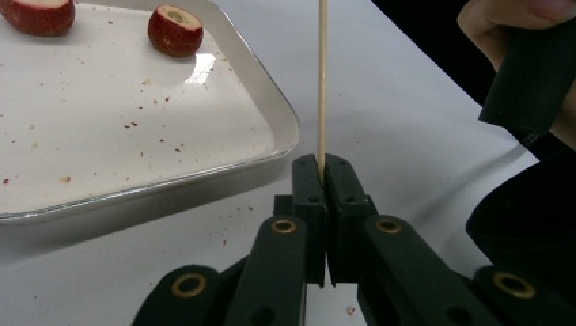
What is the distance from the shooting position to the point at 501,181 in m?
0.28

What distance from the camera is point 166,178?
0.429 feet

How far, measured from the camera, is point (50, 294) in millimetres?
93

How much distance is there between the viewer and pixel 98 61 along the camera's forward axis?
15.3 centimetres

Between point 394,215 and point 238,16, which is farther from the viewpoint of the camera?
point 238,16

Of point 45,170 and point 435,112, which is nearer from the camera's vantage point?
point 45,170

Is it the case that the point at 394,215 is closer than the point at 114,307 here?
No

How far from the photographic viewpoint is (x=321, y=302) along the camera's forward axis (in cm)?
13.0

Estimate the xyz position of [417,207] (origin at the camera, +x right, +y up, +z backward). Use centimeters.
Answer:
(8.8, -3.0, -20.1)

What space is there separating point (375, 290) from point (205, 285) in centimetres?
3.8

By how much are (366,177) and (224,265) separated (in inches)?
4.45

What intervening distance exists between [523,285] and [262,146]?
0.13 meters

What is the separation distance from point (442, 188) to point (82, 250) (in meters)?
0.23

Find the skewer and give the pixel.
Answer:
(322, 75)

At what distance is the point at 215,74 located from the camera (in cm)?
18.8

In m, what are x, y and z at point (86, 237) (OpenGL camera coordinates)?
(-0.074, -0.027, -0.106)

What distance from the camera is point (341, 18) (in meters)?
0.36

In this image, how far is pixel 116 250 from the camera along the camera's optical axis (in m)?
0.11
